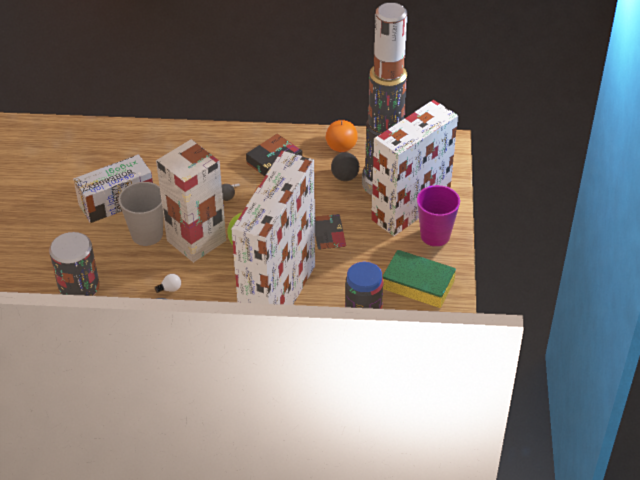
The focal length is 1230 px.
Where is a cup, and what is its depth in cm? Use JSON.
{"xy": [143, 212], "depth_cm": 221.9}
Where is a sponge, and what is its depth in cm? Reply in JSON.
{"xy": [418, 278], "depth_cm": 219.0}
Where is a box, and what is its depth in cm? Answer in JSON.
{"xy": [411, 164], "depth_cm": 221.0}
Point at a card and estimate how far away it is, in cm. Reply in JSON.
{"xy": [329, 231], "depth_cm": 231.9}
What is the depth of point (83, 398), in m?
1.740
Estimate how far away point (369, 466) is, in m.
1.819
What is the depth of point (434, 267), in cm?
220.9
